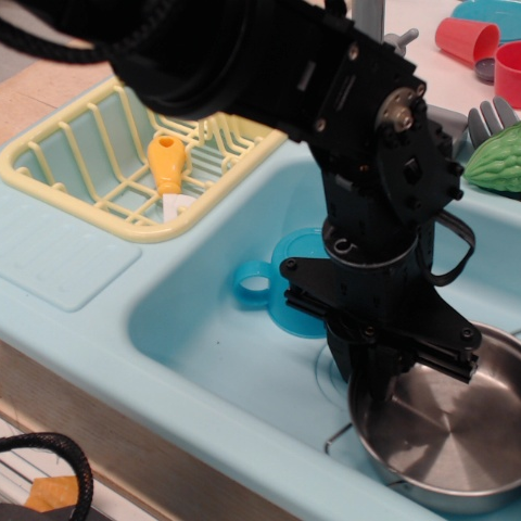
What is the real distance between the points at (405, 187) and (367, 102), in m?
0.045
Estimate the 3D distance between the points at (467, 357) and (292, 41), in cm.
17.4
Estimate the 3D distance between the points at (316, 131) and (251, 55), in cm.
4.6
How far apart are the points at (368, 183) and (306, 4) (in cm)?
8.1
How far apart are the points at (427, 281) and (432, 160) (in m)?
0.085
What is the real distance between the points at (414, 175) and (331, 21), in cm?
8.4
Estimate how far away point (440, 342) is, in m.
0.289
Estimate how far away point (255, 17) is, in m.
0.148
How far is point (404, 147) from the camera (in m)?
0.221
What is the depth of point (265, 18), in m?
0.148
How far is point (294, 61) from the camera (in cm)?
17.8
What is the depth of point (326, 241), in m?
0.272
